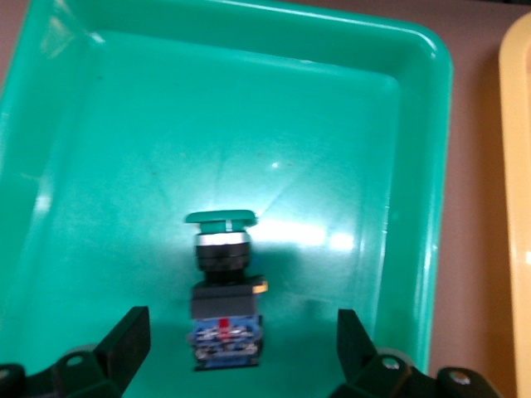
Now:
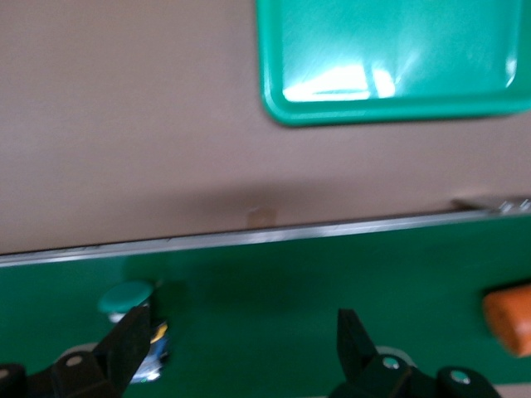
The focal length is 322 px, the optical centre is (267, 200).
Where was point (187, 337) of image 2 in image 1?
out of view
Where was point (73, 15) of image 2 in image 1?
out of view
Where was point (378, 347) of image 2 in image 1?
on the gripper
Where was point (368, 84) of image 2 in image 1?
out of view
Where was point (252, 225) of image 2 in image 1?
out of view
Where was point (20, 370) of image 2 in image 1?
on the gripper
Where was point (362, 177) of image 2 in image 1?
out of view
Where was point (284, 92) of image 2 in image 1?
out of view
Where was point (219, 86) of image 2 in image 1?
out of view
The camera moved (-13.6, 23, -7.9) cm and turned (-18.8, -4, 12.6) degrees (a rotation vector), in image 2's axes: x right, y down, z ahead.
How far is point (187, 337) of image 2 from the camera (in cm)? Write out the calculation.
In image 1: out of view, so can't triangulate
Estimated depth: about 27.5 cm
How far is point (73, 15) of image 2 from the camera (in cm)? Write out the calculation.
In image 1: out of view, so can't triangulate
Estimated depth: about 30.1 cm
